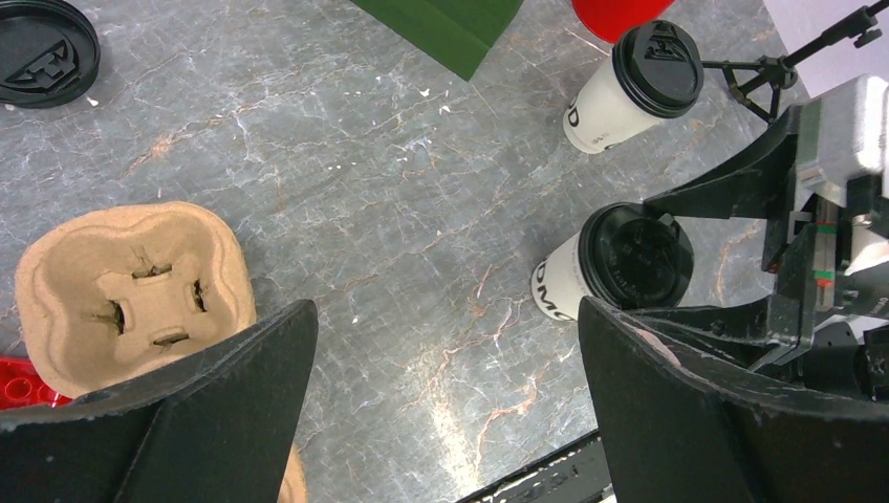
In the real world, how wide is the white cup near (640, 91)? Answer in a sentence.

The real-world width of the white cup near (640, 91) is close to 7.6 cm.

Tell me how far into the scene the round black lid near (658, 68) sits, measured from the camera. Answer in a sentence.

The camera sees the round black lid near (658, 68) at a depth of 38.3 cm.

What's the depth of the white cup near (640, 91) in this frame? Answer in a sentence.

The scene depth at the white cup near (640, 91) is 38.0 cm.

